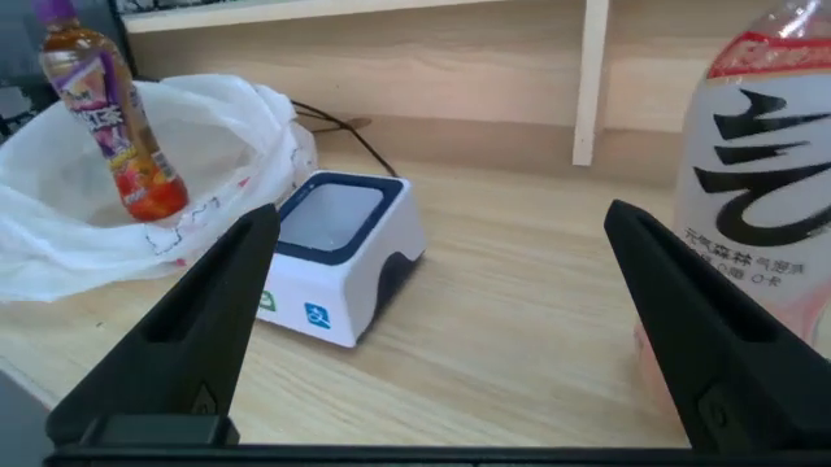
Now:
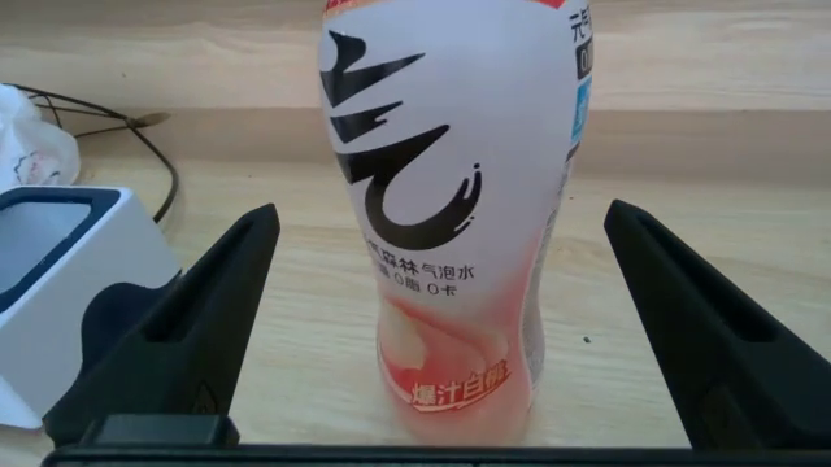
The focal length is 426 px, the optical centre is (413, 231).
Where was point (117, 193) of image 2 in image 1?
[400, 183]
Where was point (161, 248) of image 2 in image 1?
[419, 230]
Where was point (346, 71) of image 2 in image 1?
[756, 118]
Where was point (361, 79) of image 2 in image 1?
[772, 124]
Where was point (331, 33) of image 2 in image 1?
[744, 91]
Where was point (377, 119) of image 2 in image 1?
[777, 152]
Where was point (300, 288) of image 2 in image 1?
[527, 276]
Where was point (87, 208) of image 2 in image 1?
[380, 192]
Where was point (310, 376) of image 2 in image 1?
[552, 346]
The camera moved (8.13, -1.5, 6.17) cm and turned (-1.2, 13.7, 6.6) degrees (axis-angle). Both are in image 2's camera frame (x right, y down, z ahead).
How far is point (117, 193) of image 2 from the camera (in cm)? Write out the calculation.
In image 1: (400, 183)
Lens distortion: small
Corrected for the turn = (400, 183) rotated by (1.2, -13.7, -6.6) degrees = (289, 180)
Shift in x = 289 − 117 = 172 px
Pixels from centre = 289 − 413 = -124 px
Depth = (focal length × move right − pixels from centre × move ahead) ÷ shift = (426 × 8.13 − (-124) × 6.17) ÷ 172 = (3463.38 − (-765.08)) ÷ 172 = 4228.46 ÷ 172 = 24.6 cm
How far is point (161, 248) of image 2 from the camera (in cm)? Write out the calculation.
In image 1: (419, 230)
Lens distortion: small
Corrected for the turn = (419, 230) rotated by (1.2, -13.7, -6.6) degrees = (315, 226)
Shift in x = 315 − 161 = 154 px
Pixels from centre = 315 − 413 = -98 px
Depth = (focal length × move right − pixels from centre × move ahead) ÷ shift = (426 × 8.13 − (-98) × 6.17) ÷ 154 = (3463.38 − (-604.66)) ÷ 154 = 4068.04 ÷ 154 = 26.4 cm
